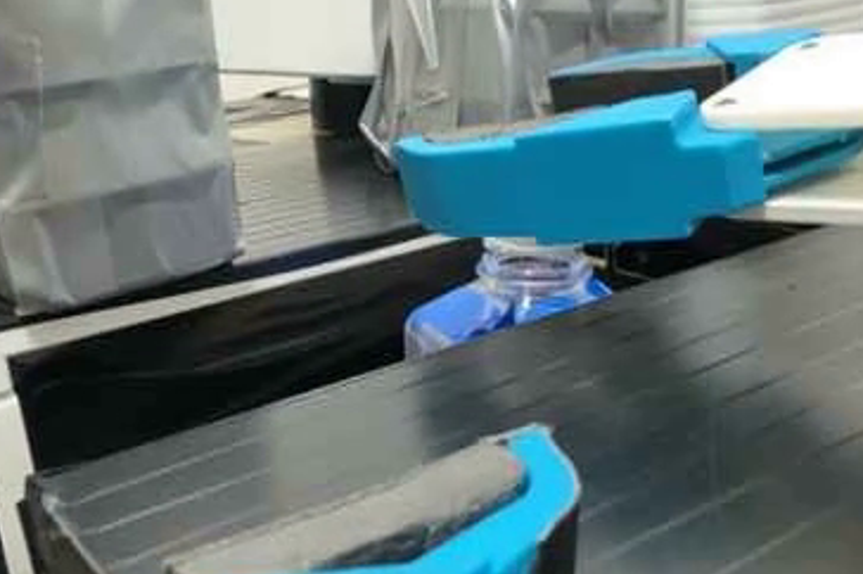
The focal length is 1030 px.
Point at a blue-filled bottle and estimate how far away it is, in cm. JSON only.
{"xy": [525, 283], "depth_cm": 35.0}
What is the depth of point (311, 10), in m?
0.630
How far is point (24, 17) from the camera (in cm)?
32.2
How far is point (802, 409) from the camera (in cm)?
24.7
